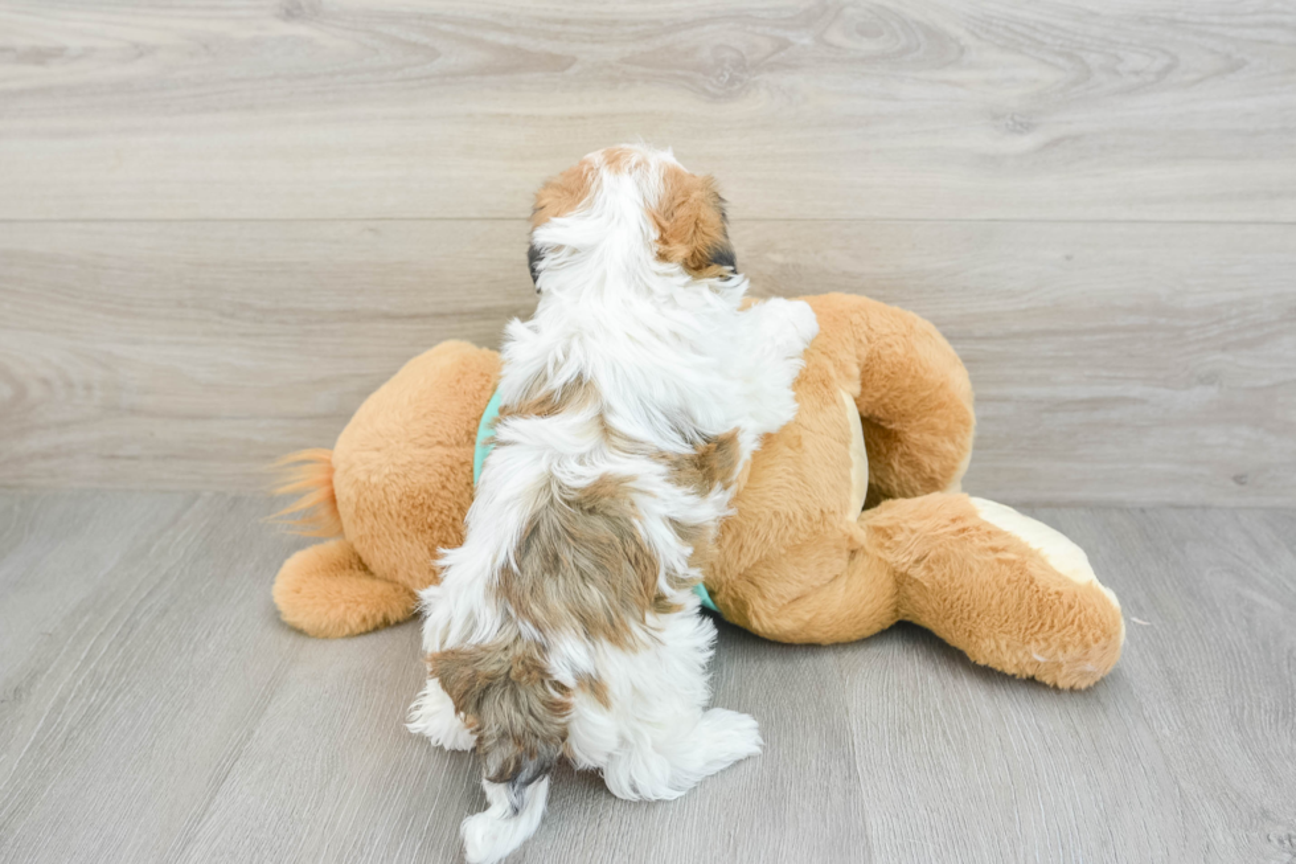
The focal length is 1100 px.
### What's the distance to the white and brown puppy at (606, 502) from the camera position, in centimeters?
55.5

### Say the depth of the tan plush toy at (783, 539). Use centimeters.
64.7

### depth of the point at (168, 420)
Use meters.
0.866

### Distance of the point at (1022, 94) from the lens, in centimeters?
71.4

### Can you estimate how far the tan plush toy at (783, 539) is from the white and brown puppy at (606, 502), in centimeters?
13.9

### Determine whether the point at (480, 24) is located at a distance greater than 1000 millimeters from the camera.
No

